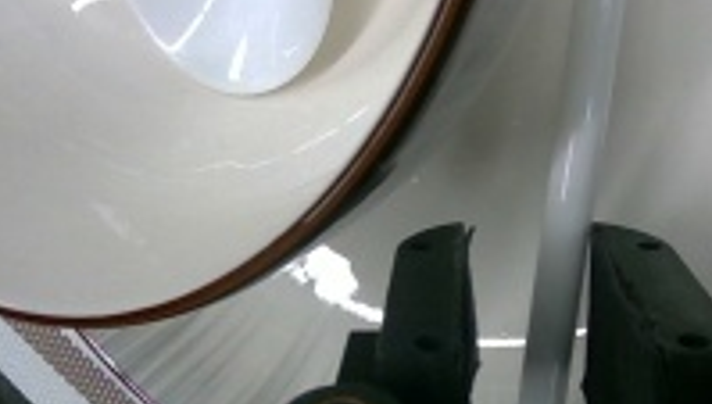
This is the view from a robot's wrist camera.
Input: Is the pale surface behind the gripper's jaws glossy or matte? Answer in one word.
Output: Glossy
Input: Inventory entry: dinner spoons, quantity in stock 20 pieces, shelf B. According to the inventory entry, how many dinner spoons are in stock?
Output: There are 20 pieces in stock.
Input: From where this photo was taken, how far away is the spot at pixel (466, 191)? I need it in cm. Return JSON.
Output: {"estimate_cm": 14.3}
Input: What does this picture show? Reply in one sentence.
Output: It shows a close-up of black gripper jaws around a slender pale object, next to a brown-rimmed cream dish with a white object in it.
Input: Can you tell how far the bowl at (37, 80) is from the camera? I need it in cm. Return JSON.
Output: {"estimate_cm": 13.2}
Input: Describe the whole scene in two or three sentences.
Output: A cream dish with a brown rim fills the upper left, with a smooth, rounded white object inside it. At the lower right, two black gripper jaws sit on either side of a long, pale, slender object, above a shiny pale surface. A bit of patterned, woven-looking material shows in the bottom left corner.
